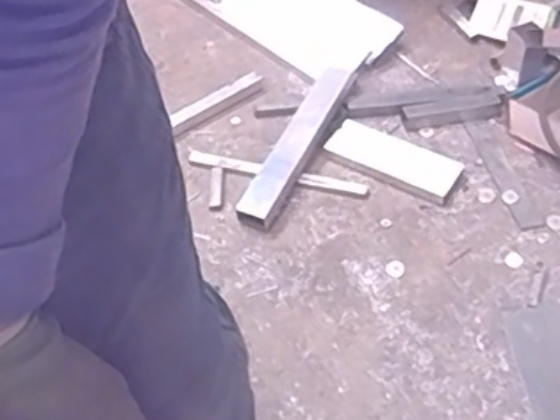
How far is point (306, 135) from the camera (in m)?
1.33
